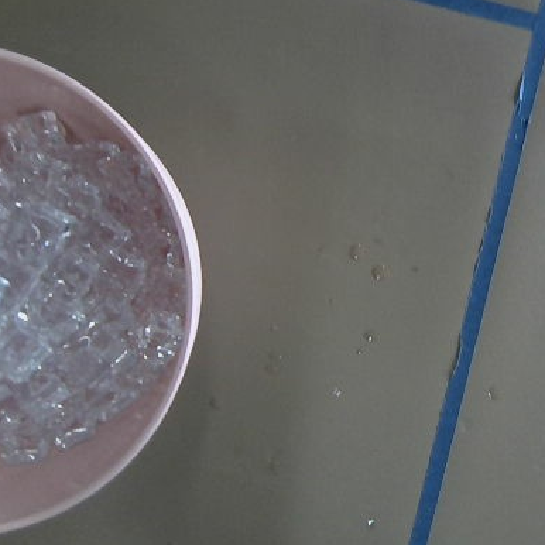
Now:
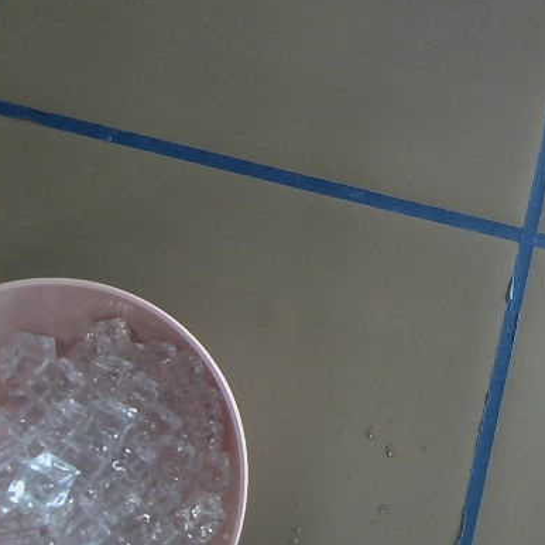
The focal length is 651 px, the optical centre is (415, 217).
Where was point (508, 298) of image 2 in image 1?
[517, 99]
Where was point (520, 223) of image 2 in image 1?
[534, 7]
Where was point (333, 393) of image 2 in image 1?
[310, 207]
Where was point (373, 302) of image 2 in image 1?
[355, 103]
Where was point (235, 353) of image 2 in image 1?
[193, 161]
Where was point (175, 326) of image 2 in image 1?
[100, 106]
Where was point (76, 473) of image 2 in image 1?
[4, 284]
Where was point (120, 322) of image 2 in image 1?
[49, 115]
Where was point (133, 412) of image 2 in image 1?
[70, 219]
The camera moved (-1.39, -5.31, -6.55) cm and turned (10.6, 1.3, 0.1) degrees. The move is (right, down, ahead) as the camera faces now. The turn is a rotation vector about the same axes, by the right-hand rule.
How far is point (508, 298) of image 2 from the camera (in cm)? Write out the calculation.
In image 1: (517, 99)
Lens distortion: small
With the camera's turn undone = (517, 99) rotated by (-10.6, -1.3, -0.1) degrees = (500, 221)
Disparity in y = 221 - 298 = -77 px
Pixels from centre = 221 - 217 = 4 px
Depth = (focal length * move down - pixels from centre * move ahead) / disparity = (651 * (-5.31) - 4 * (-6.55)) / (-77) = (-3456.81 - (-26.2)) / (-77) = -3430.61 / (-77) = 44.6 cm
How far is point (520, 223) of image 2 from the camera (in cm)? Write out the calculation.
In image 1: (534, 7)
Lens distortion: small
With the camera's turn undone = (534, 7) rotated by (-10.6, -1.3, -0.1) degrees = (514, 134)
Disparity in y = 134 - 223 = -89 px
Pixels from centre = 134 - 217 = -83 px
Depth = (focal length * move down - pixels from centre * move ahead) / disparity = (651 * (-5.31) - (-83) * (-6.55)) / (-89) = (-3456.81 - 543.65) / (-89) = -4000.46 / (-89) = 44.9 cm
